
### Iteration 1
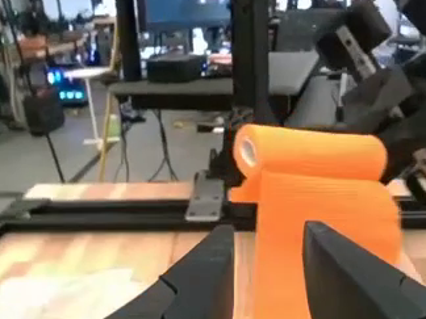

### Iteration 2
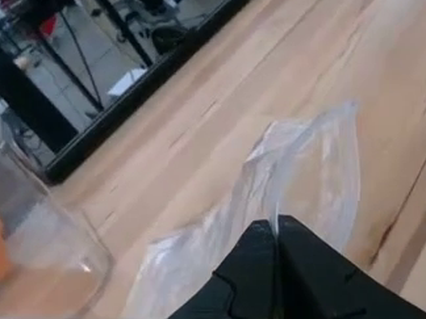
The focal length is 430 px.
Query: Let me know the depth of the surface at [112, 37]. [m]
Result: approximately 3.25 metres
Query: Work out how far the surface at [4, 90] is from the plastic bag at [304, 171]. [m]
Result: approximately 1.79 metres
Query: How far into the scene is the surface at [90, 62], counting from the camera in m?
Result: approximately 3.23 metres
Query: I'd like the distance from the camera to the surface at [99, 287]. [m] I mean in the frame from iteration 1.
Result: approximately 0.53 metres
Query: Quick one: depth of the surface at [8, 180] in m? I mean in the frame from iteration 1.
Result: approximately 3.13 metres
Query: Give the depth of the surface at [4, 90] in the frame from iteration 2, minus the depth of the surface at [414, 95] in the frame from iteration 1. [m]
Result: 1.43 metres
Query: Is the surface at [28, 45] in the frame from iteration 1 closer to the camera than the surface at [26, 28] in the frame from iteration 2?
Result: no
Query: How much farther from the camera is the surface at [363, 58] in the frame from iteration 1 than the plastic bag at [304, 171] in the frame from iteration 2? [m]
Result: 0.12 metres
